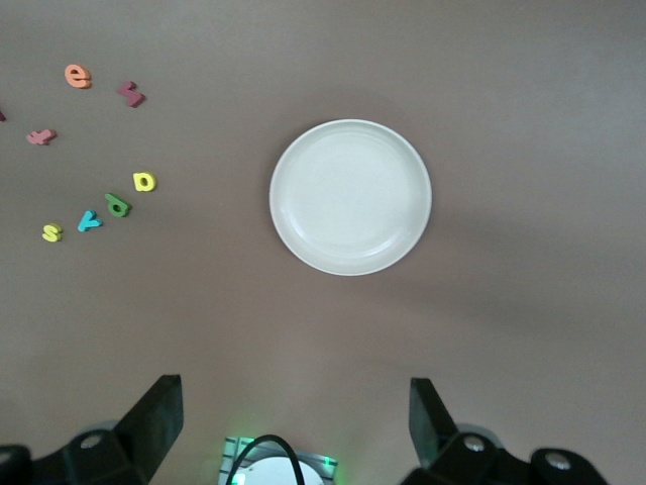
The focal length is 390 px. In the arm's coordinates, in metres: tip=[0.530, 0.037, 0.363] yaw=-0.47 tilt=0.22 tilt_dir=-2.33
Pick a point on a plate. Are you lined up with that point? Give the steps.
Plate: at (350, 187)
Where the gripper would land: (331, 199)
Error right in the image ≈ 0.024 m
Error up in the image ≈ 0.017 m
Image right, in the arm's axes = (cos(yaw), sin(yaw)) = (cos(-0.47), sin(-0.47)) = (0.892, -0.453)
Image up, in the arm's axes = (-sin(yaw), cos(yaw)) = (0.453, 0.892)
Move = error right × image right + error up × image up = 0.024 × (0.892, -0.453) + 0.017 × (0.453, 0.892) = (0.029, 0.004) m
New position = tip + move = (0.530, 0.037) + (0.029, 0.004) = (0.559, 0.041) m
Distance to move = √(0.029² + 0.004²) = 0.029 m
Lined up (within 0.02 m)? 0.029 ≥ 0.02, so no
